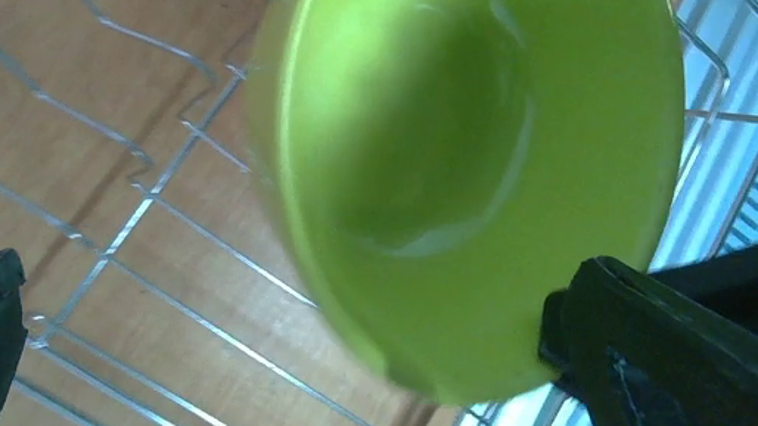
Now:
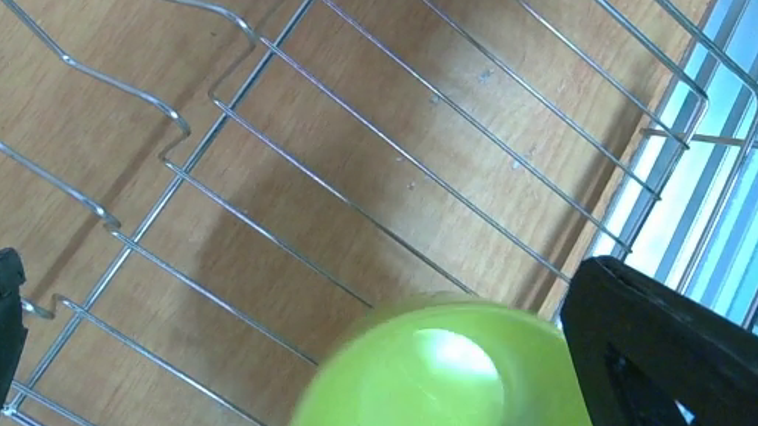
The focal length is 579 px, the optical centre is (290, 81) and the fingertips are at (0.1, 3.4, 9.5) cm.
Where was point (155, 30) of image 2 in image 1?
[171, 1]
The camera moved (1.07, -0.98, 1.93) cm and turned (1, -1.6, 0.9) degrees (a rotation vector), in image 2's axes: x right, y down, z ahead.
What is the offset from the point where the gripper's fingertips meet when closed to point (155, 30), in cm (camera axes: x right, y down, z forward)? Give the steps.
In image 1: (171, 1)
Lens distortion: small
With the camera's turn undone = (171, 1) rotated by (-1, 1.6, -0.9) degrees = (187, 13)
Parallax in x = 187 − 155 = 32 px
Pixels from centre = 187 − 290 = -103 px
Depth = (focal length × move right − pixels from centre × move ahead) ÷ parallax = (579 × 1.07 − (-103) × 1.93) ÷ 32 = (619.53 − (-198.79)) ÷ 32 = 818.32 ÷ 32 = 25.6 cm
Right of the camera = (x − centre x) × depth ÷ focal length = (155 − 290) × 25.6 ÷ 579 = -6.0 cm
Down from the camera = (y − centre y) × depth ÷ focal length = (30 − 81) × 25.6 ÷ 579 = -2.3 cm
Offset = (right, down, depth) − fingertips = (-6.0, -2.3, 25.6) − (0.1, 3.4, 9.5) = (-6.1, -5.7, 16.1) cm
Would closing now pinch that exact spot? no
